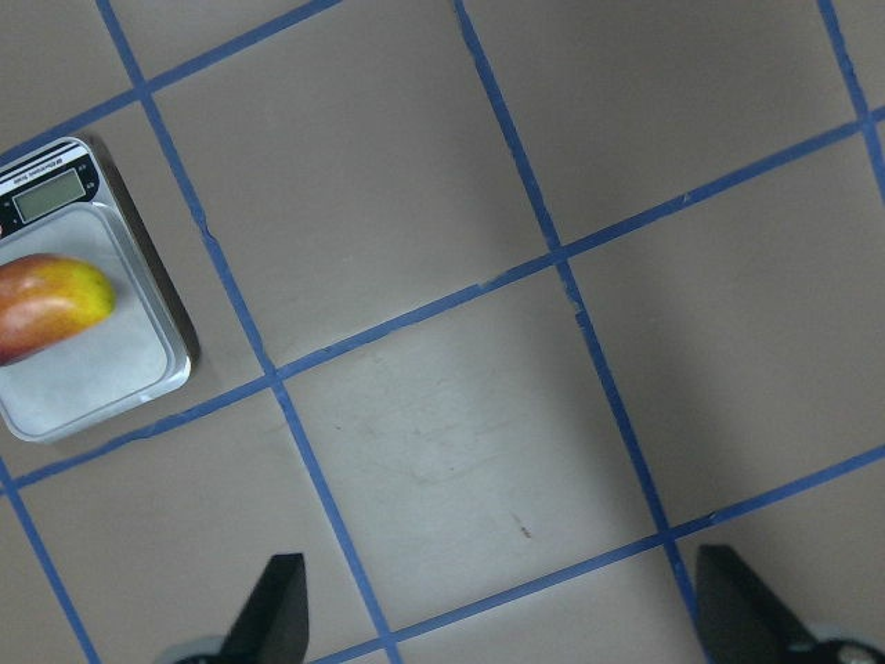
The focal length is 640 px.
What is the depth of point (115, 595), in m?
0.533
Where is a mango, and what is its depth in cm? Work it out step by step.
Location: (57, 296)
Edges: (24, 256), (62, 339)
Apparent span = sqrt((62 - 24)^2 + (339 - 256)^2) = 91 px
Real span: about 5.9 cm
Distance from the camera = focal length * real span / apparent span = 640 * 5.9 / 91 = 41.5 cm
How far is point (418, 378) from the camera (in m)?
0.502
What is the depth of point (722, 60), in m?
0.465
